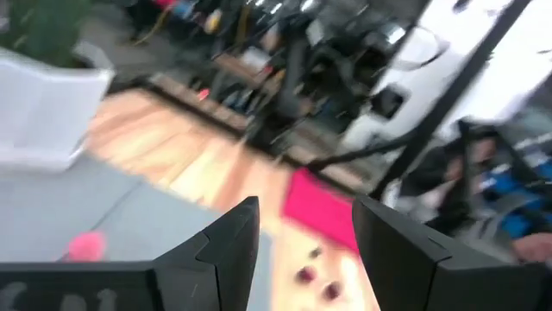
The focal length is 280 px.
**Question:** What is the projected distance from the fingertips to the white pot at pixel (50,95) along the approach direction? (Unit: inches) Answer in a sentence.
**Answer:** To be level with the white pot, the gripper must still advance 8.1 in.

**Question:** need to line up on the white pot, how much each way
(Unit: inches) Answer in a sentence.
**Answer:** In the plane perpendicular to the gripper's axis, the tool must move to align with the white pot by 10.1 in to the left and 0.7 in up.

